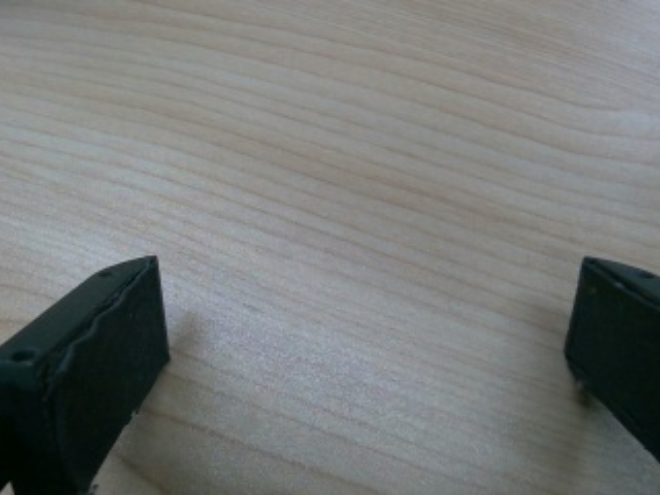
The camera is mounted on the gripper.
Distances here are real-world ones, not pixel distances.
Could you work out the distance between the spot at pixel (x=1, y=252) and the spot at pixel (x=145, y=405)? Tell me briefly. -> About 2.1 inches, straight-line.
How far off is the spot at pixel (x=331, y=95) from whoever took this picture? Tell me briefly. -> The camera is 5.1 inches from the spot at pixel (x=331, y=95).
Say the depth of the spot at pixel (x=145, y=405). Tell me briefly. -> Close to 3.6 inches.
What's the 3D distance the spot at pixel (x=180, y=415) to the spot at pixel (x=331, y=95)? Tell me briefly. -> 3.7 inches or so.
